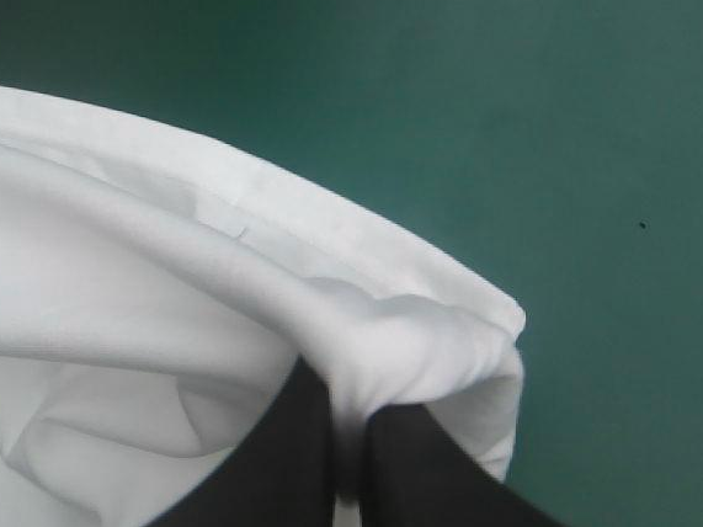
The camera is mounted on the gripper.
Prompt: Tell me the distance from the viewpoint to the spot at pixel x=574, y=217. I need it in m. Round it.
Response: 0.24 m

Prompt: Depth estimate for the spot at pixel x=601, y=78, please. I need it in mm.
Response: 249 mm

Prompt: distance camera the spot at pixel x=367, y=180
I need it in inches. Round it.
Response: 10 in

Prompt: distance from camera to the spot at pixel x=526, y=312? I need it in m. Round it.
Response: 0.24 m

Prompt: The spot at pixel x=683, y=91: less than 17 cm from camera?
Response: nope

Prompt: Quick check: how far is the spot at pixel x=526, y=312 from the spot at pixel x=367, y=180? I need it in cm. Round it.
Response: 8 cm

